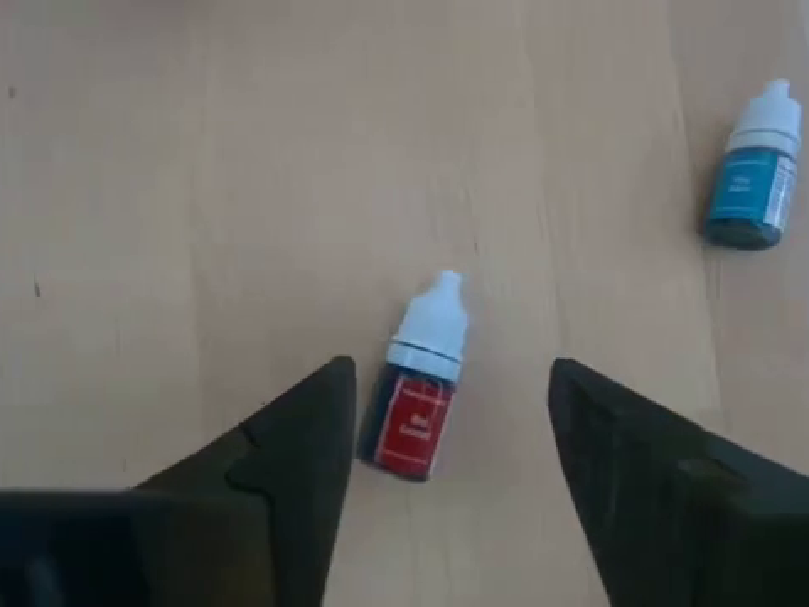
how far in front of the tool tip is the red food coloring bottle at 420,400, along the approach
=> 1.4 cm.
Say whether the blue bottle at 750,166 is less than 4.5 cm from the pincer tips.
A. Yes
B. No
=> B. No
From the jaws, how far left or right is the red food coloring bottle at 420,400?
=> Left by 0.6 cm.
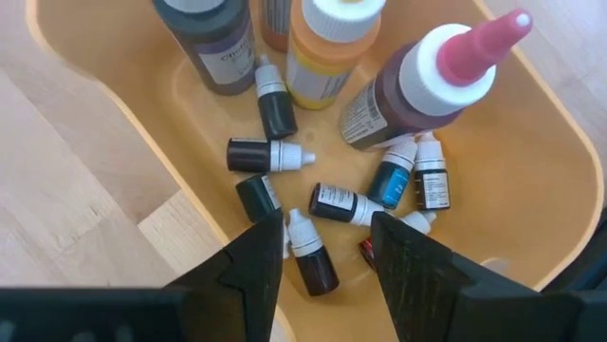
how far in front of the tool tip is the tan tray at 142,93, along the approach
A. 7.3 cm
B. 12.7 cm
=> A. 7.3 cm
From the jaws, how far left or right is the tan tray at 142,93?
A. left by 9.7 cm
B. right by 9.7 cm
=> A. left by 9.7 cm
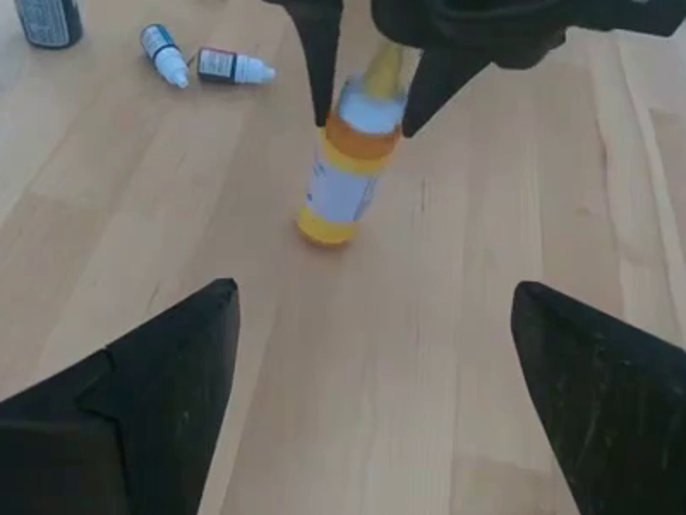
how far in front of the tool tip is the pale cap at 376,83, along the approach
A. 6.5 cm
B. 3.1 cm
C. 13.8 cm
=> C. 13.8 cm
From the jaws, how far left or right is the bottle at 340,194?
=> Left by 0.4 cm.
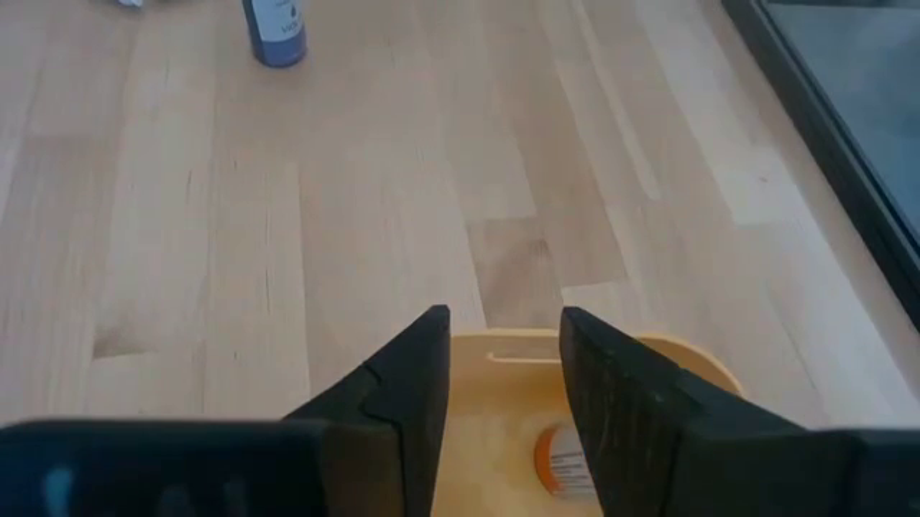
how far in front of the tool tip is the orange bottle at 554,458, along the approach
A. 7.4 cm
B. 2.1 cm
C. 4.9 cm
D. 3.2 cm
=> A. 7.4 cm
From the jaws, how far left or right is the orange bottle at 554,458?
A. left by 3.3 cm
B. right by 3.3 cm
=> B. right by 3.3 cm
